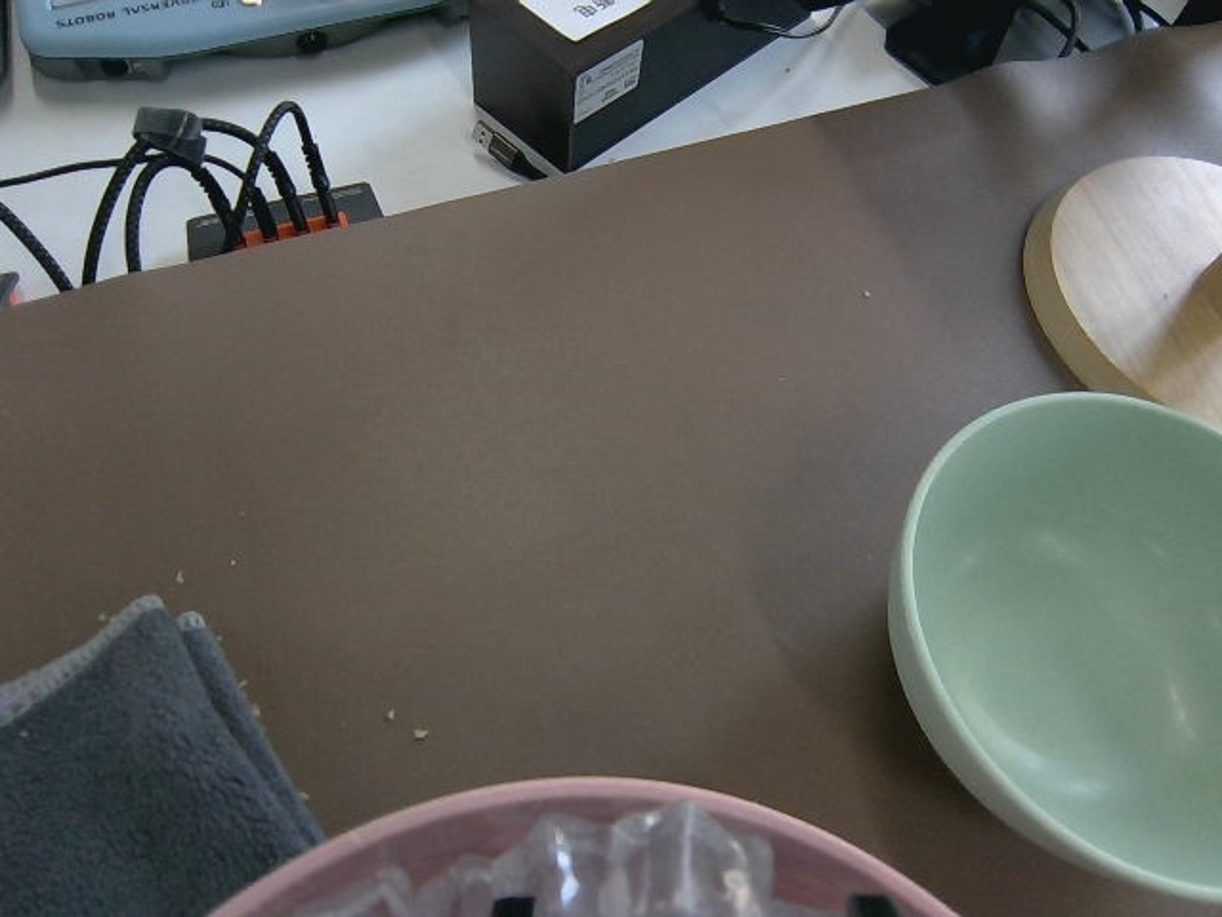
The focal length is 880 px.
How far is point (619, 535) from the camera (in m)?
0.285
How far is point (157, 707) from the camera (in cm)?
23.0
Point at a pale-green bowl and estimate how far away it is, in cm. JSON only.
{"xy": [1058, 568], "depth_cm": 27.8}
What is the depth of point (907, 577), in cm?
22.1
